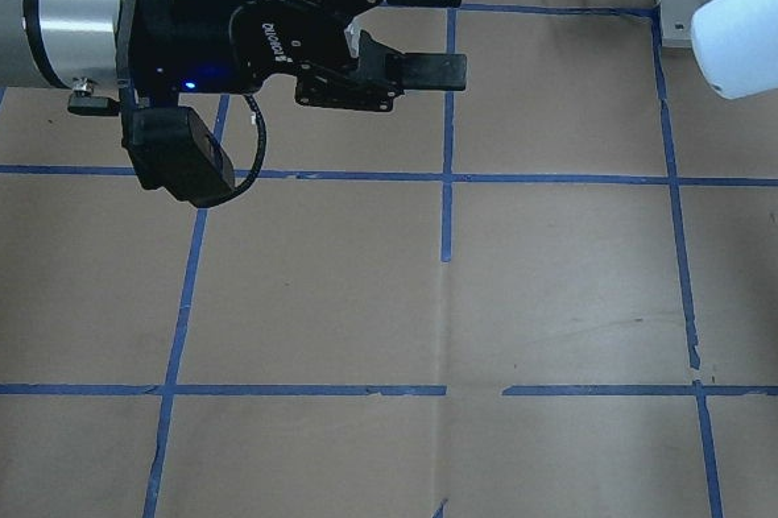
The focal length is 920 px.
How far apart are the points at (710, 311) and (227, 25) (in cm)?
57.9
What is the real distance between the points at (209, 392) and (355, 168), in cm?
27.5
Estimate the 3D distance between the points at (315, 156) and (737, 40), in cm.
57.5
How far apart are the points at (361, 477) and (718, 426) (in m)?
0.327
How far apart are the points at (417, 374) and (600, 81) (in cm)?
40.5
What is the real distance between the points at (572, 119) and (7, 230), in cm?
59.2
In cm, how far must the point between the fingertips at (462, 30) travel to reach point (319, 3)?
7.9
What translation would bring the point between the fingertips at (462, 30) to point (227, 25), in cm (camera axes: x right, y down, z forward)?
-11.8, 0.6, -3.8
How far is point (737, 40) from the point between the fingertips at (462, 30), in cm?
15.4
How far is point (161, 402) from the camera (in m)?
0.834
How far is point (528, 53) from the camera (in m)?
1.058
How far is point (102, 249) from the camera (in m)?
0.908
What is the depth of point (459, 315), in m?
0.893
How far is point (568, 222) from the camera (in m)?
0.950
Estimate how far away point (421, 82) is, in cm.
54.6
